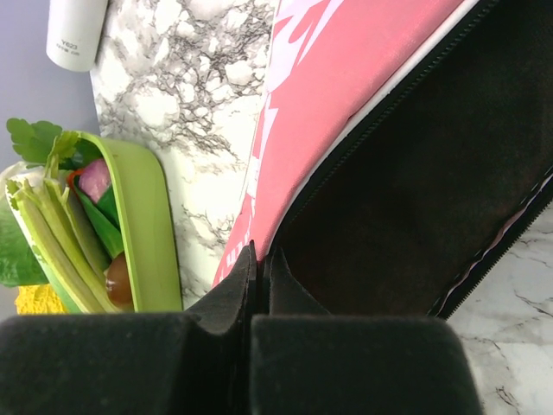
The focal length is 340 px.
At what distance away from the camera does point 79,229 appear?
41.7 centimetres

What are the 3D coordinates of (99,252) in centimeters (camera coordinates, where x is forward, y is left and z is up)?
(45.9, 24.4, -5.9)

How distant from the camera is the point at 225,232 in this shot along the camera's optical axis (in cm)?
40.3

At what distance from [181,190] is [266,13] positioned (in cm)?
24.4

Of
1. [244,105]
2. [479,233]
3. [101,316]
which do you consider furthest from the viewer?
[244,105]

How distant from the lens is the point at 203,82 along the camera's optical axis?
1.224ft

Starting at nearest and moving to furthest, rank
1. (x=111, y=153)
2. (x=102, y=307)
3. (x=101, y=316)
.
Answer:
(x=101, y=316) → (x=111, y=153) → (x=102, y=307)

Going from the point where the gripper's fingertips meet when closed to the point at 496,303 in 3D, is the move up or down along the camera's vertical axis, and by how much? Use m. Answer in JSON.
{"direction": "down", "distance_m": 0.041}

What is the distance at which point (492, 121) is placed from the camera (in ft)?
0.614

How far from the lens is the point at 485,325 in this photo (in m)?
0.224

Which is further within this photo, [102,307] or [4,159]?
[4,159]

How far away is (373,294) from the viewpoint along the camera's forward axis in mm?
242

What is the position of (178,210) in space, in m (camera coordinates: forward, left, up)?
(0.466, 0.138, -0.002)

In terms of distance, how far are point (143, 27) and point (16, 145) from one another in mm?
223

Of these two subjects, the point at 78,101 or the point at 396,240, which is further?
the point at 78,101

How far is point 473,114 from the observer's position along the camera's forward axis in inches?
7.47

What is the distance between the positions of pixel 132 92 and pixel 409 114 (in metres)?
0.424

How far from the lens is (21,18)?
530mm

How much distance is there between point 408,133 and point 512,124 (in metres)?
0.054

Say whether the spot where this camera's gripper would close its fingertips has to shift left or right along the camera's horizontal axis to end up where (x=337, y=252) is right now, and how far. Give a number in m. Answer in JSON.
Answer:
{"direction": "right", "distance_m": 0.046}

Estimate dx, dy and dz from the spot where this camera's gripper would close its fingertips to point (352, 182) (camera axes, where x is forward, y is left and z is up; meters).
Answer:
(0.069, -0.054, 0.037)

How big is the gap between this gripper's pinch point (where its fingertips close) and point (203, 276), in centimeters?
33.0

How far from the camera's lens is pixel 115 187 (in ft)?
1.299

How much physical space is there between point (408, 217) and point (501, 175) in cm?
5.7

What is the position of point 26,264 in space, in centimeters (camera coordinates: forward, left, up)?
(46.3, 34.9, -7.7)

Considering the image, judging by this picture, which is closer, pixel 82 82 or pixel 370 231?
pixel 370 231

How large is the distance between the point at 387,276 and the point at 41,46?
64.5cm
